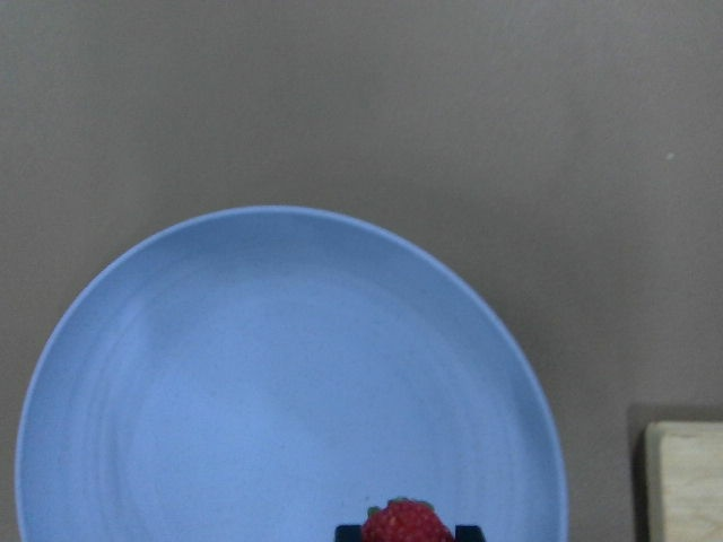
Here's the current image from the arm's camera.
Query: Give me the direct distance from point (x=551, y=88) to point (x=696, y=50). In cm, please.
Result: 5.7 centimetres
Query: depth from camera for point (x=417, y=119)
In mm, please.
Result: 227 millimetres
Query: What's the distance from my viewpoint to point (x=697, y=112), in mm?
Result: 207 millimetres
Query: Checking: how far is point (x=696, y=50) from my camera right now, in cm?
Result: 20.9 centimetres
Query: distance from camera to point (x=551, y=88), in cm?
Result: 21.8 centimetres
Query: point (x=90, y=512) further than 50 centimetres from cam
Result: Nope
